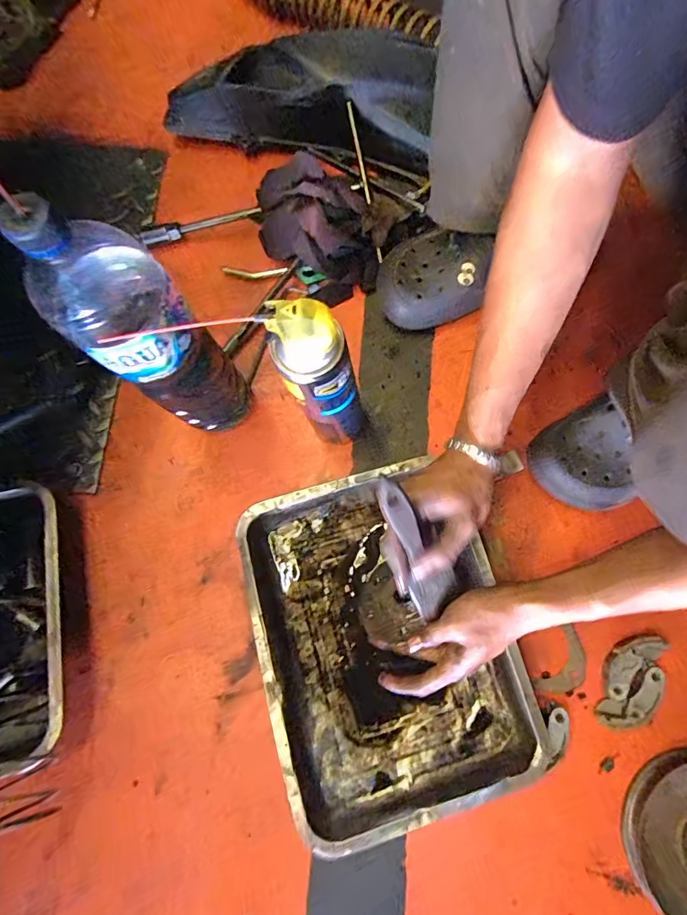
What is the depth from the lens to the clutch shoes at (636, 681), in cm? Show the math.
Edge pixels: (643, 634), (623, 729)
Actual size parallel to the image plane ≈ 10.6 cm
Size in the image = √((643 − 623)² + (729 − 634)²) = 97 px
Focal length ≈ 460 px
Depth = focal length × actual size ÷ size in the image = 460 × 10.6 ÷ 97 = 50.3 cm
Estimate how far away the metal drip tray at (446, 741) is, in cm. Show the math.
Edge pixels: (324, 482), (451, 815)
Actual size parallel to the image plane ≈ 38.3 cm
Size in the image = √((451 − 324)² + (815 − 482)²) = 356 px
Depth = focal length × actual size ÷ size in the image = 460 × 38.3 ÷ 356 = 49.5 cm
